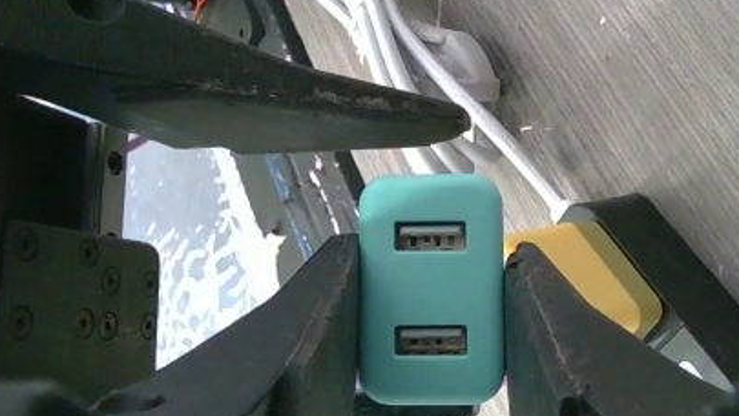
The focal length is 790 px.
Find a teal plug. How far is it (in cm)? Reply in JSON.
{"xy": [431, 289], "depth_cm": 13.6}
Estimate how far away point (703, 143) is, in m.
0.264
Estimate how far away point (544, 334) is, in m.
0.095
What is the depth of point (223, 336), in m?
0.095
